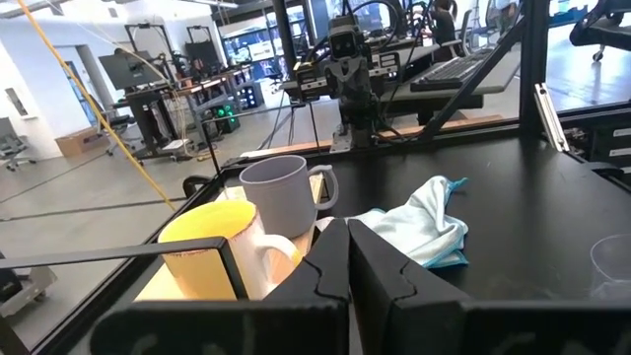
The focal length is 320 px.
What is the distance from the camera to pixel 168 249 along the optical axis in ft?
0.611

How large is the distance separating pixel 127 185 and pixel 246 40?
274.2cm

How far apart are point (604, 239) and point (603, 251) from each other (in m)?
0.027

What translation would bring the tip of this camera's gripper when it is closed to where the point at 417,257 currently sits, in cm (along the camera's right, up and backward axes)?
(10.7, -7.1, -26.6)

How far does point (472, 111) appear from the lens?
898 mm

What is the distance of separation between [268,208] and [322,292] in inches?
13.14

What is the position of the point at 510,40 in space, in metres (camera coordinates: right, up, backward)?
(0.386, 0.282, -0.635)

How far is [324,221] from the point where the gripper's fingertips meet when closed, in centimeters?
42.3

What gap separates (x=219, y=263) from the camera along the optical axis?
0.812ft

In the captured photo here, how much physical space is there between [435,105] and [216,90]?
14.850 ft

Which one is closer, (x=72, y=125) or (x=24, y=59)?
(x=24, y=59)

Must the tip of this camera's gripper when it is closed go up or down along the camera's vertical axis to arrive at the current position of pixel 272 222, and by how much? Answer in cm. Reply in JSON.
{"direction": "down", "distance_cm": 3.2}

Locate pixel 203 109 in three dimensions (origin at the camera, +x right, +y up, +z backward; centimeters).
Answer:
(-170.9, 106.9, -476.5)

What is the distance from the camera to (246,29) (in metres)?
4.894

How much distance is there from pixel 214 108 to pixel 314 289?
17.055ft

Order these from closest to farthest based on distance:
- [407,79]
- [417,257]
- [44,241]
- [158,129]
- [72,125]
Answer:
[417,257], [407,79], [44,241], [158,129], [72,125]

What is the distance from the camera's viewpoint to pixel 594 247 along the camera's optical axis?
361mm

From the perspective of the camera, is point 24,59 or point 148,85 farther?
point 24,59

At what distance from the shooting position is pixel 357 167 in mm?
715

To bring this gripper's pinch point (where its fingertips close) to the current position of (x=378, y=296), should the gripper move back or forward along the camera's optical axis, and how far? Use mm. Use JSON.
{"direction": "back", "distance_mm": 40}

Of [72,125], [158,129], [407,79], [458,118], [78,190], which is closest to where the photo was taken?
[458,118]

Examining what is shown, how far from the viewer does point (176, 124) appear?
473.8 centimetres

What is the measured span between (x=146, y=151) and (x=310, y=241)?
4889 mm

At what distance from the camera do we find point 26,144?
16.864 feet

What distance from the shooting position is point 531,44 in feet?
2.068

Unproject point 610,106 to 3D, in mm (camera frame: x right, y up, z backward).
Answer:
(640, 165, -691)

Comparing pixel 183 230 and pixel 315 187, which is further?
pixel 315 187
